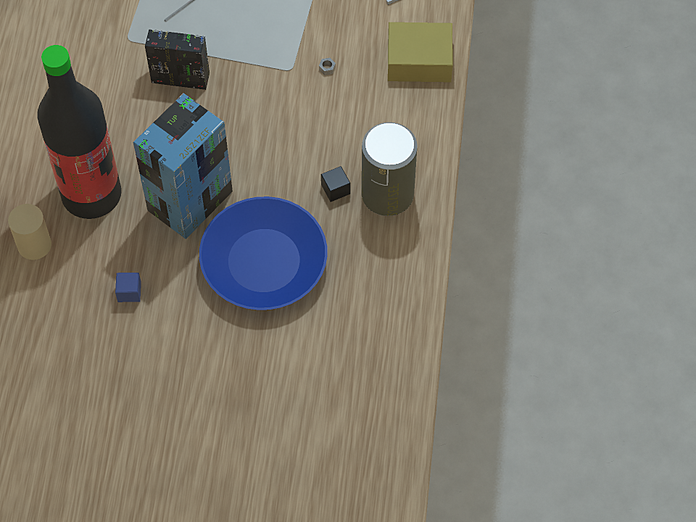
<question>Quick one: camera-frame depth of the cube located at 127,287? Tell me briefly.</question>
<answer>Somewhere near 2.08 metres.</answer>
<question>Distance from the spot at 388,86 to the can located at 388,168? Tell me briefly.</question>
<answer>Close to 0.23 metres.</answer>
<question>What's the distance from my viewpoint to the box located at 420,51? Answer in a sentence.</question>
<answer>I'd estimate 2.22 metres.</answer>
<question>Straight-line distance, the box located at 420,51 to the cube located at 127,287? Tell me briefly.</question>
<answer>Close to 0.49 metres.</answer>
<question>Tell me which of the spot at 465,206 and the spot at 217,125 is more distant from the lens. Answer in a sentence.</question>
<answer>The more distant is the spot at 465,206.</answer>
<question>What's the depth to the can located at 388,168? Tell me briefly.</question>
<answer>Estimated at 2.05 metres.</answer>
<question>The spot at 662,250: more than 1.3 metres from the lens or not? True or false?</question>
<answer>true</answer>
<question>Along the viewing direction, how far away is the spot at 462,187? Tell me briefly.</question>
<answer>Maybe 3.11 metres.</answer>
